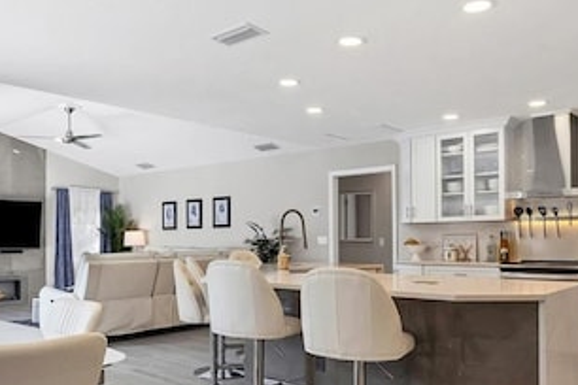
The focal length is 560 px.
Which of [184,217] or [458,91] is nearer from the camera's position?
[458,91]

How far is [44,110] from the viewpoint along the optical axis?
822 centimetres

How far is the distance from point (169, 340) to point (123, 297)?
2.37 ft

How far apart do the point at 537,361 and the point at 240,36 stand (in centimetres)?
245

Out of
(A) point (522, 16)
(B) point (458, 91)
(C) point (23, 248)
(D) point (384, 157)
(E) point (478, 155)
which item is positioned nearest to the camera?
(A) point (522, 16)

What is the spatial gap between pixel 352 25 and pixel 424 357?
193 cm

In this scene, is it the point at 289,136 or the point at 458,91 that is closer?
the point at 458,91

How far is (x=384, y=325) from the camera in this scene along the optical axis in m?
2.48

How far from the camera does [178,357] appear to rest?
534cm

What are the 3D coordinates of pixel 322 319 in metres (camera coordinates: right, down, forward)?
(0.15, 0.60, 2.59)

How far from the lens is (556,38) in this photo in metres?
3.64

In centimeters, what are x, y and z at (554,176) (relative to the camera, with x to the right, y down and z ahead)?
(262, -14, 567)

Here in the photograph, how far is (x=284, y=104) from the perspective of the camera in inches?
212

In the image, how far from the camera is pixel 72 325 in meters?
2.26

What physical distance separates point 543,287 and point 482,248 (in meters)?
3.71

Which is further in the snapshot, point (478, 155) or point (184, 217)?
point (184, 217)

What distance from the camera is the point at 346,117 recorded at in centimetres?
599

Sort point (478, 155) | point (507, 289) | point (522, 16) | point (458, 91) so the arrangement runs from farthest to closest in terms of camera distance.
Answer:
point (478, 155), point (458, 91), point (522, 16), point (507, 289)

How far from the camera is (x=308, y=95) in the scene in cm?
502

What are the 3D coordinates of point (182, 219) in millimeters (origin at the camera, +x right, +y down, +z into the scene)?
(-1978, 526, 10215)

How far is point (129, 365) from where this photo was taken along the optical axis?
502 centimetres

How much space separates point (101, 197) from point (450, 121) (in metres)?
7.51

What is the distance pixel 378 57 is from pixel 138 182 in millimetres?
8048
